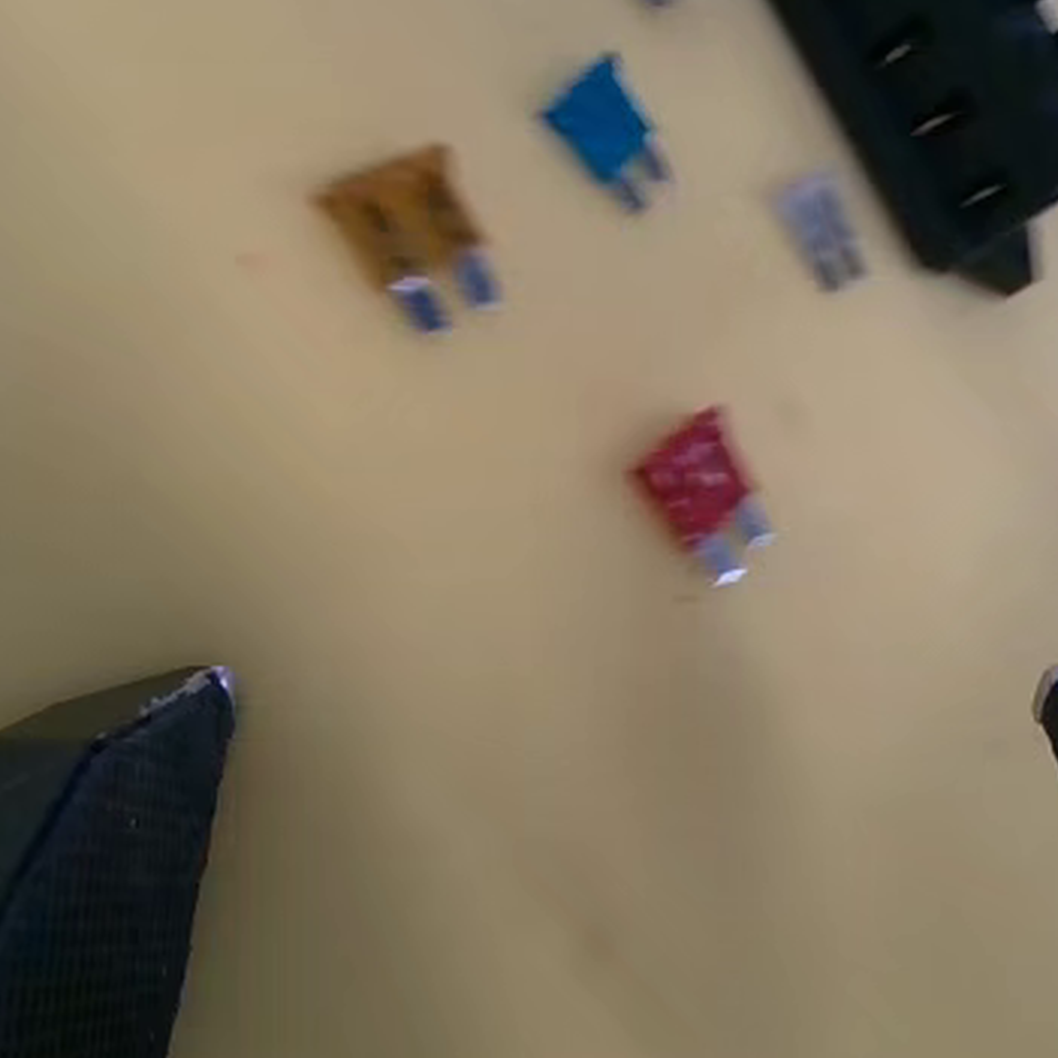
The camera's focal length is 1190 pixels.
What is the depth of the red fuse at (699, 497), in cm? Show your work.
True size ≈ 2.0 cm
Opposite edges: (672, 433), (734, 580)
Size in pixels = √((734 − 672)² + (580 − 433)²) = 160 px
Distance = focal length × true size / size in pixels = 1190 × 2.0 / 160 = 14.9 cm
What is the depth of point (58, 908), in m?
0.066
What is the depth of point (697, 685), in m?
0.140
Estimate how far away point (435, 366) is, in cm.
13.0
